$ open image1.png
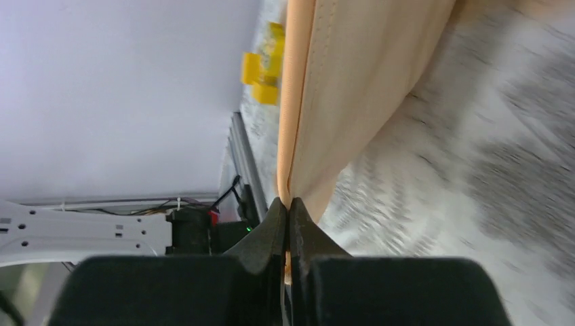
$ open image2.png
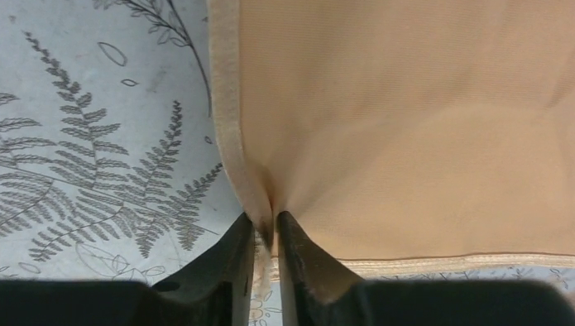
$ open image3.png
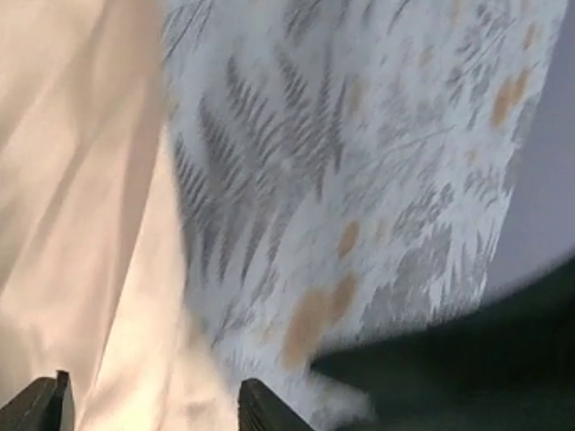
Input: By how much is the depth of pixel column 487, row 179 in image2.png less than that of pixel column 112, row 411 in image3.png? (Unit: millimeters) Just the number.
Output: 68
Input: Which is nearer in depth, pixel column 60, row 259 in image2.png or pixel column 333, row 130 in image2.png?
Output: pixel column 333, row 130 in image2.png
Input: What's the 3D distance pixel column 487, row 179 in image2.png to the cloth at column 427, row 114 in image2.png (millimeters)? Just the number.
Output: 47
